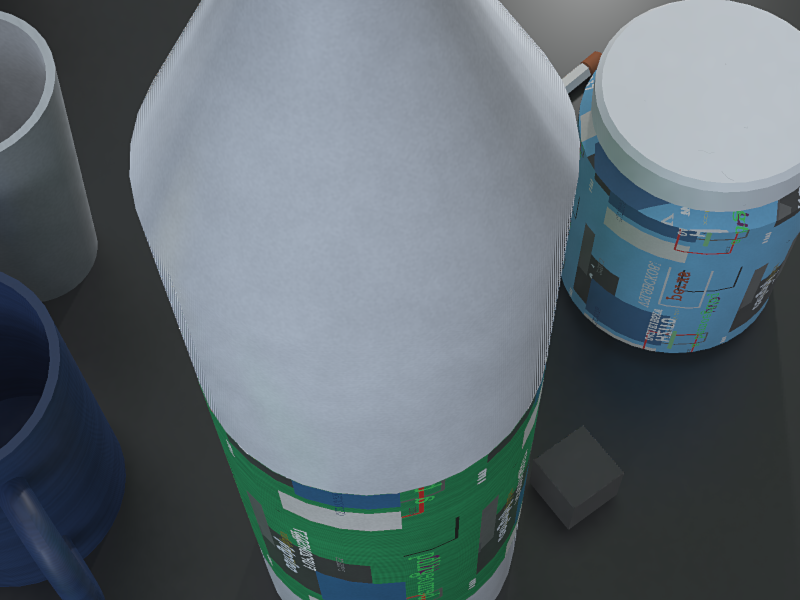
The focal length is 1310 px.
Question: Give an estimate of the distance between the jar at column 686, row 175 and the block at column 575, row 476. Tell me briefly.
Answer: 11.2 cm

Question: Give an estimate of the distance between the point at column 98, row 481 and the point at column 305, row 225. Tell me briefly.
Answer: 24.3 cm

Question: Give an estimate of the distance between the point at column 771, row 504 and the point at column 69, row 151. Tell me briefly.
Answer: 27.5 cm

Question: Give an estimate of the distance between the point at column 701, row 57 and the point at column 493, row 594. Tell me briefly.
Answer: 18.8 cm

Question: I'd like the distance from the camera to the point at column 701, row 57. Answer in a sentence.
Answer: The camera is 41.9 cm from the point at column 701, row 57.

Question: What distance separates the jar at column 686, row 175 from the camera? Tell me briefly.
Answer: Looks like 39.7 cm.

